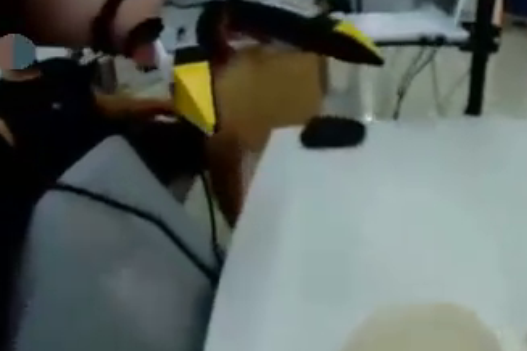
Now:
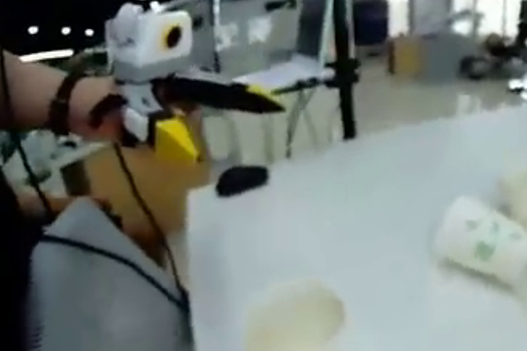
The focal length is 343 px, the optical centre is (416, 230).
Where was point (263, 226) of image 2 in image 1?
[335, 201]
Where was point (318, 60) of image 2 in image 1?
[452, 17]
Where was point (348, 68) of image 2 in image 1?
[488, 34]
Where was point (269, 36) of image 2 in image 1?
out of view
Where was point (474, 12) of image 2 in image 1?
out of view
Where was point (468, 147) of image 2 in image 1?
out of view
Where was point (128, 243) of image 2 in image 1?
[162, 194]
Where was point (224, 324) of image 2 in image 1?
[245, 320]
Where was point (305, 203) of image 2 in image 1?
[393, 185]
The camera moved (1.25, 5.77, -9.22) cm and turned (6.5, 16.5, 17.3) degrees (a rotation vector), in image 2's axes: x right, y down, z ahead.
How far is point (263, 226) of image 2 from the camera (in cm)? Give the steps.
Match in image 1: (335, 201)
Lens distortion: too large to triangulate
Depth by eye ≈ 43.0 cm
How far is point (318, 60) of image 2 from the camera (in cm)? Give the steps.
Match in image 1: (452, 17)
Lens distortion: too large to triangulate
Depth by eye ≈ 57.1 cm
